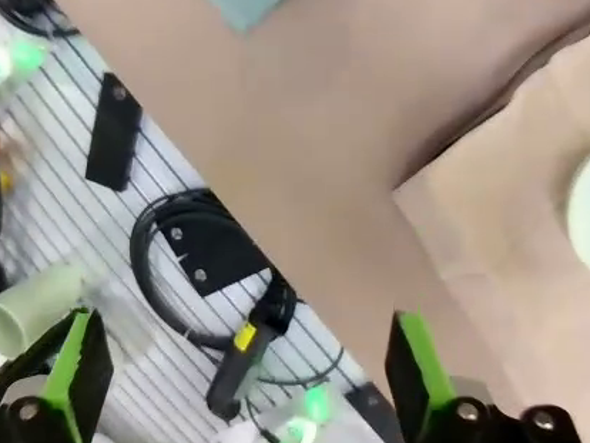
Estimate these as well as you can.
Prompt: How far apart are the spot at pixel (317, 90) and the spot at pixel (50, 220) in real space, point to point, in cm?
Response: about 47.5 centimeters

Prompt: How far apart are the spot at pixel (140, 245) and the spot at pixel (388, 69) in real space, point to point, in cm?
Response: about 41.3 centimeters

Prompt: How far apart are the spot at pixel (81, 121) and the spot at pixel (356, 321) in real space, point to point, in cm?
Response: about 43.3 centimeters

